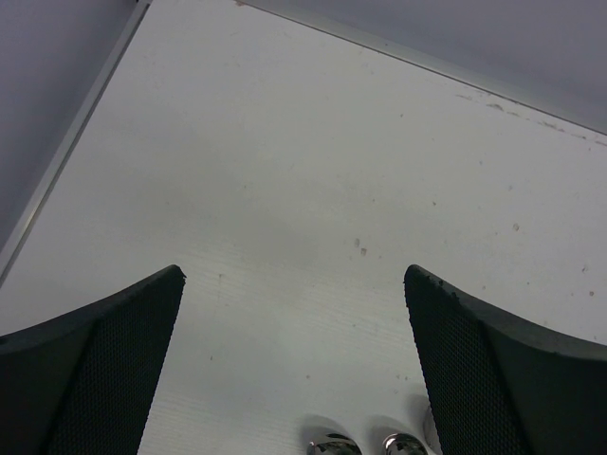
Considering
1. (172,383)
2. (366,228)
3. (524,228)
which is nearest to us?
(172,383)

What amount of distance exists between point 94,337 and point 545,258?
444 mm

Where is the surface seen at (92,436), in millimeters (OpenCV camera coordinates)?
(-55, 52, 92)

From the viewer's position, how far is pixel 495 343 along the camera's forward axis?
7.4 centimetres

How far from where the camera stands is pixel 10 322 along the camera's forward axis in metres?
0.317

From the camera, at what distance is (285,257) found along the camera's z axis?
14.37 inches

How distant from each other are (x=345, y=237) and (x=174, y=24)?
30.9cm

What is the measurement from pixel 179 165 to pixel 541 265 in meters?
0.401

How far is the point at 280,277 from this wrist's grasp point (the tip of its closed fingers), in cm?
21.3

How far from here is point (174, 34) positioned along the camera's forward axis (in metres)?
0.411

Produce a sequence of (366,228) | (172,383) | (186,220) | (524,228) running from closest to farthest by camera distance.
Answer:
(172,383) < (186,220) < (366,228) < (524,228)

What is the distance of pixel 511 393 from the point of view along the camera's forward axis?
0.223 feet

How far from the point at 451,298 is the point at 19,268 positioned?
37.7 cm

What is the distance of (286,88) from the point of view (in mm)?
413

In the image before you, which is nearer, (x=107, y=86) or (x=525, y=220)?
(x=107, y=86)

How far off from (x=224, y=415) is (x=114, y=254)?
0.584ft

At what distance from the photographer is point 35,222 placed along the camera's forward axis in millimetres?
342

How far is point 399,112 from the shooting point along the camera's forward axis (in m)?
0.425

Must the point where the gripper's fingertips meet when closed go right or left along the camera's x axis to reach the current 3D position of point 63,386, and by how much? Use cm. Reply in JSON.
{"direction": "left", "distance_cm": 4.7}

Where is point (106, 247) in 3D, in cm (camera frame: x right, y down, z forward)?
(-19.0, 1.6, 34.4)

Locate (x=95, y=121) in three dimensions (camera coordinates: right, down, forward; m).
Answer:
(-0.219, -0.111, 0.374)

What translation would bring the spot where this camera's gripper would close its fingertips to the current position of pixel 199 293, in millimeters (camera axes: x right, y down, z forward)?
(-95, 34, 197)

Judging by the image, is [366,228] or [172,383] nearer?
[172,383]

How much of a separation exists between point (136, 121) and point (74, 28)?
0.389 ft

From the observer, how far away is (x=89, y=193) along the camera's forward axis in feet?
1.162

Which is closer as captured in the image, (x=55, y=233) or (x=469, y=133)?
(x=55, y=233)

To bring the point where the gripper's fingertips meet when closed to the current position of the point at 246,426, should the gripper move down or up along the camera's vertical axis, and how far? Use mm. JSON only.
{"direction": "down", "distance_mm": 147}
